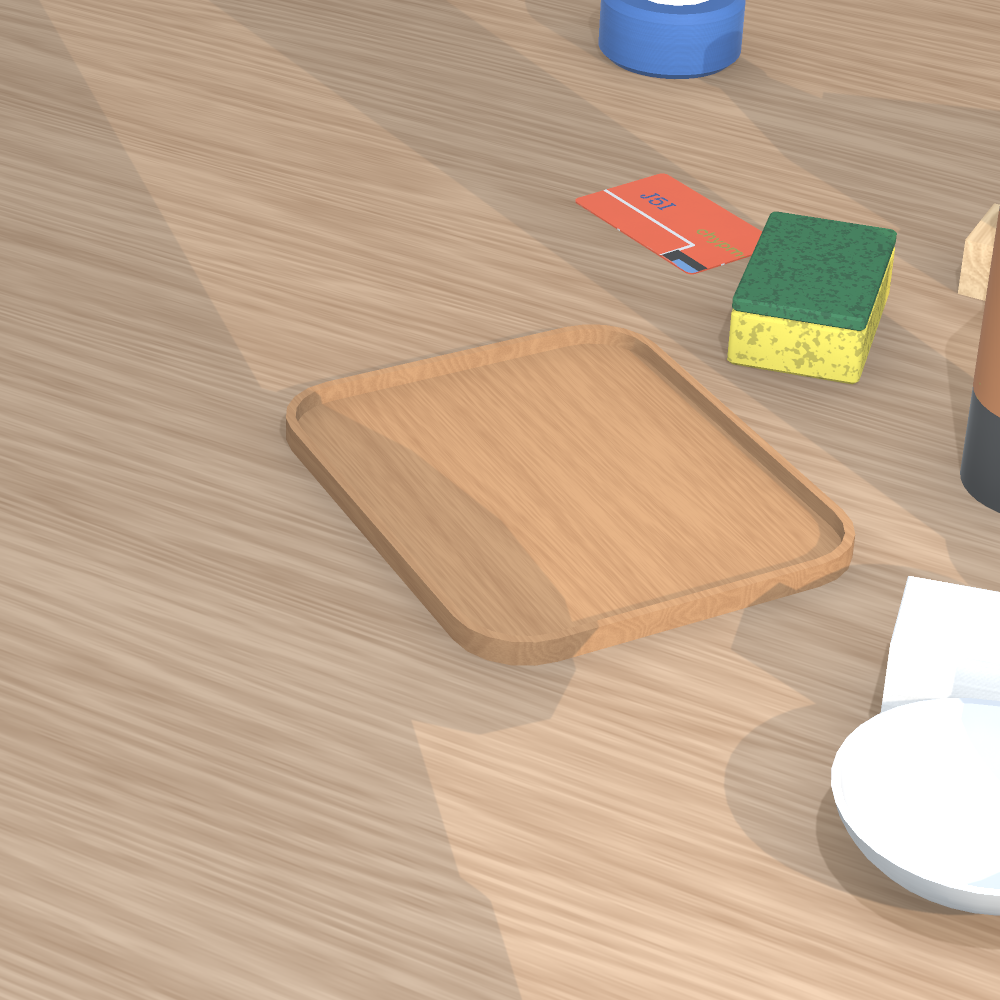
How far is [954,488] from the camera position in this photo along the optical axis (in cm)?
105.3

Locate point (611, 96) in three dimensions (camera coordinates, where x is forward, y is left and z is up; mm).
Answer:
(1351, -56, 201)

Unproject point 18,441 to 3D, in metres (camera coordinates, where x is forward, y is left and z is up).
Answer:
(1.059, 0.188, 0.023)

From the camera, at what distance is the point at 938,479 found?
105.9 cm

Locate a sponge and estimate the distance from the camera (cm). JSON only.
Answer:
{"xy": [812, 297], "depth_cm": 111.4}

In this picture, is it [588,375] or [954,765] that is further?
[588,375]

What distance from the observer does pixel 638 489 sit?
1.039 metres

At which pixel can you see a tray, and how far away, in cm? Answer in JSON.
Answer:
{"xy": [565, 492], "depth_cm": 103.6}

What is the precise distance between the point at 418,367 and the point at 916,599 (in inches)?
10.53

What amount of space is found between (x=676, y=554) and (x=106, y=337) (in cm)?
27.6

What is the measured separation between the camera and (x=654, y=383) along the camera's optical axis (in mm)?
1107

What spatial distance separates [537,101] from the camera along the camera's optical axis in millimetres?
1343

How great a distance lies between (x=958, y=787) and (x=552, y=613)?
0.163 metres

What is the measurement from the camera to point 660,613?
961 millimetres

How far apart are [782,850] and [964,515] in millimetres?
219

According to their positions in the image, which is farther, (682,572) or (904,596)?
(682,572)

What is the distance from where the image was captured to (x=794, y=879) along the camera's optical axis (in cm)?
85.5

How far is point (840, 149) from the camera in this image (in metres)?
1.308

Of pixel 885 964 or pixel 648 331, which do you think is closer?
pixel 885 964
